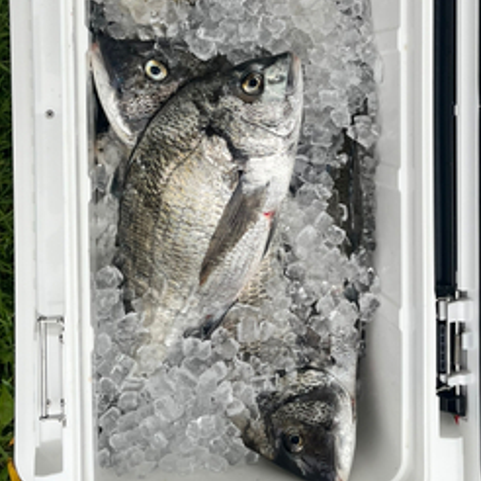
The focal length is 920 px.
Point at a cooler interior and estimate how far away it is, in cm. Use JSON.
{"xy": [401, 28], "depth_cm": 69.8}
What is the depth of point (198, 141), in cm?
70.7
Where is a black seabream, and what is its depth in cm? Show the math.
Position in the image: (206, 198)
Opposite edges: (143, 366), (261, 61)
Apparent span = sqrt((261 - 143)^2 + (366 - 61)^2) = 327 px
Physical span: about 25.4 cm
Depth = focal length * physical span / apparent span = 920 * 25.4 / 327 = 71.5 cm
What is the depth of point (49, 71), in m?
0.67
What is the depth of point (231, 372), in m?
0.75
